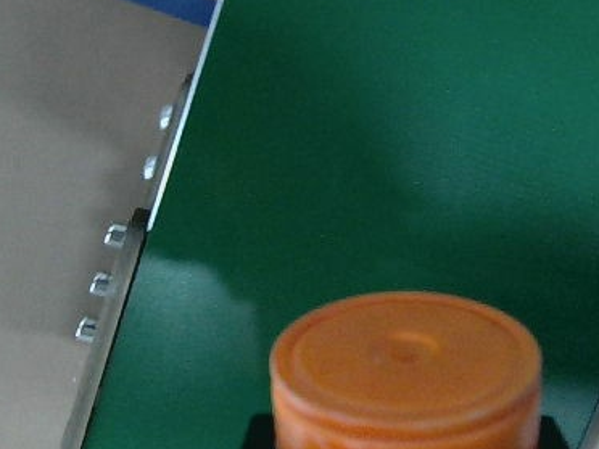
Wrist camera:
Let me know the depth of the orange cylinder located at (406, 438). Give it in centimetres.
12.2 cm
